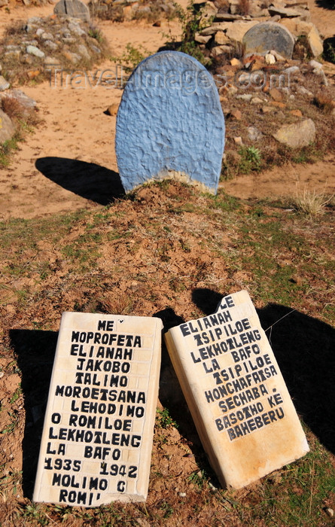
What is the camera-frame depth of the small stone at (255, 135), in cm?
846.1
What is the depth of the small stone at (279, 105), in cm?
922.7
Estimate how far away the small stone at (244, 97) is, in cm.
938.3
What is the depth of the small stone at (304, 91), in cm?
983.6
